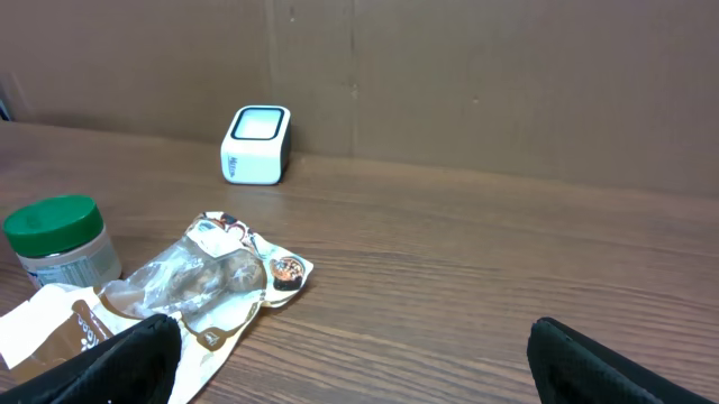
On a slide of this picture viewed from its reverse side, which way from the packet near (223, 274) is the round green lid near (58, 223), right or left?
right
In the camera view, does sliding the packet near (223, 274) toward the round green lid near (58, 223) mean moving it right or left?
left
